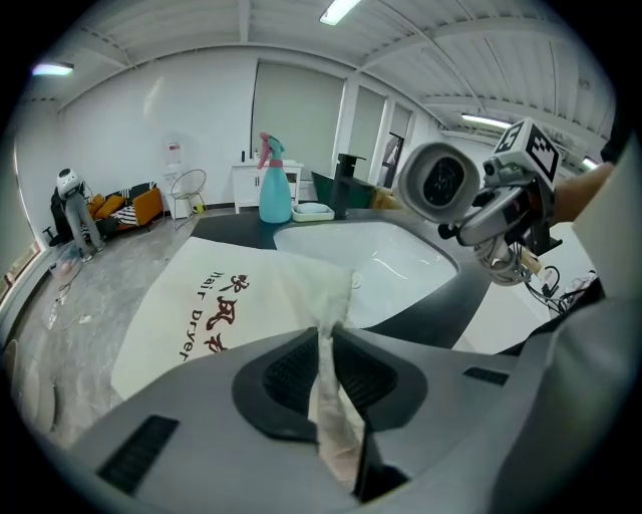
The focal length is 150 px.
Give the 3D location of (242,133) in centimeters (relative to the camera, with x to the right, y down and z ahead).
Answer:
(-123.2, -188.9, 178.0)

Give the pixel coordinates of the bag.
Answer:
(251,291)

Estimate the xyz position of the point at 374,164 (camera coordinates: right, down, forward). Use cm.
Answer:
(118.2, -208.2, 302.6)

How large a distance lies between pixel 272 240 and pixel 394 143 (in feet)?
14.139

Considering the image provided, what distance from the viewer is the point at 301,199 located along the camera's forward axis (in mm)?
2789

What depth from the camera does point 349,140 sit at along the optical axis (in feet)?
7.967

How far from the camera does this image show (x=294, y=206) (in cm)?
41.8

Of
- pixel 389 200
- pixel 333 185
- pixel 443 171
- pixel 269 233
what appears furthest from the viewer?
pixel 389 200

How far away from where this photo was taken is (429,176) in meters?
0.099

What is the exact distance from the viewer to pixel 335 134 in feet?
7.825

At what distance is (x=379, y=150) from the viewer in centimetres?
282.4

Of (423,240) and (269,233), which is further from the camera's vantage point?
(423,240)

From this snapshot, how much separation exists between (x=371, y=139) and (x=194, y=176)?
3443 millimetres

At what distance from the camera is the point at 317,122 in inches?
85.12

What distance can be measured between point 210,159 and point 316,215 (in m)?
2.620

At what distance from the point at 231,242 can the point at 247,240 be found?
1.29 inches

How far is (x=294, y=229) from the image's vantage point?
0.359 meters

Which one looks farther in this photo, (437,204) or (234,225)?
(234,225)
